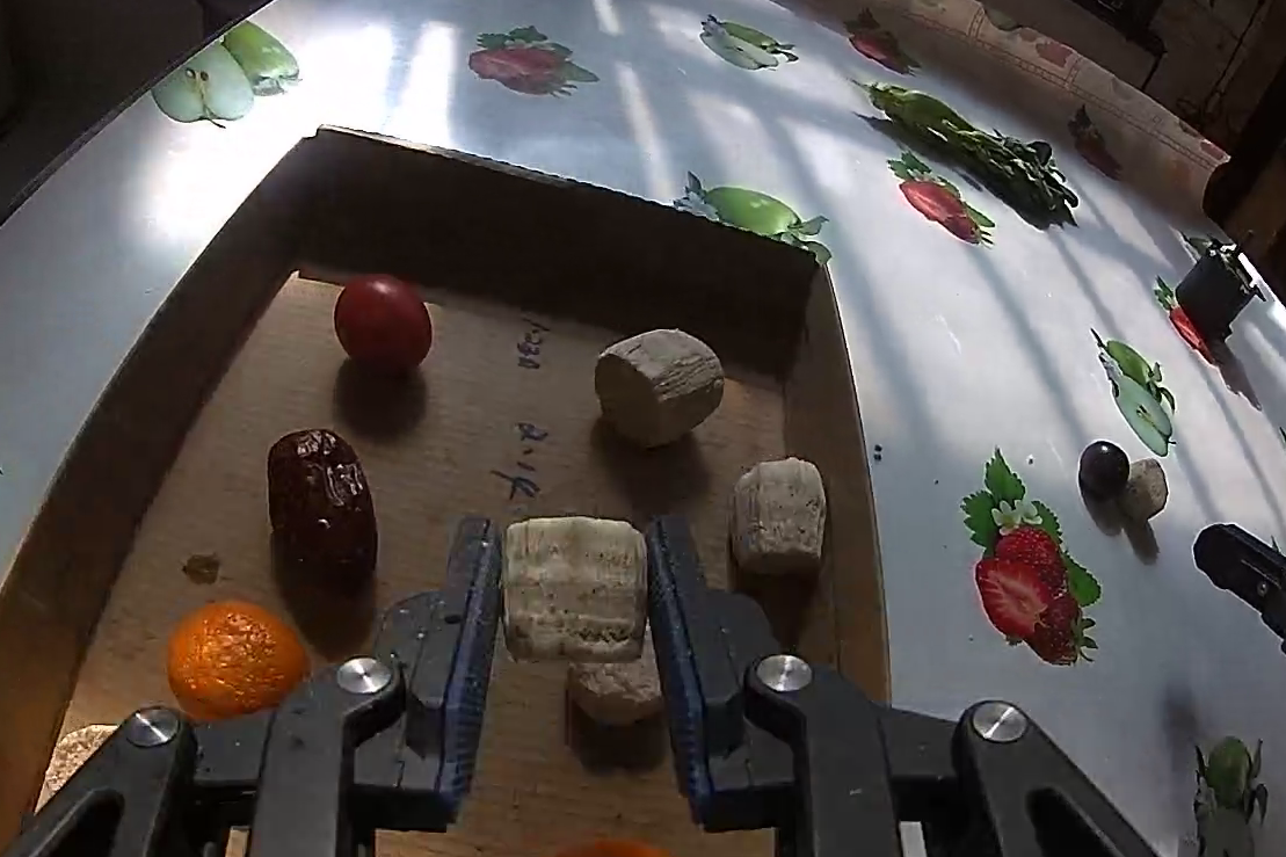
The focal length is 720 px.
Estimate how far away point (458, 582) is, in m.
0.10
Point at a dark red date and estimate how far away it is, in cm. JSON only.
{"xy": [321, 511], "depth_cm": 16.5}
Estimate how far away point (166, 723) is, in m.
0.06
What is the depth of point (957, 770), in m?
0.06
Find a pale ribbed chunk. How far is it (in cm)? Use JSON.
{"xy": [574, 587], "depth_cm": 10.5}
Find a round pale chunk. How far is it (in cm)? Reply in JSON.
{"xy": [658, 384], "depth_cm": 20.7}
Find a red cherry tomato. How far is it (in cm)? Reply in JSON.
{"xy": [383, 324], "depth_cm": 20.9}
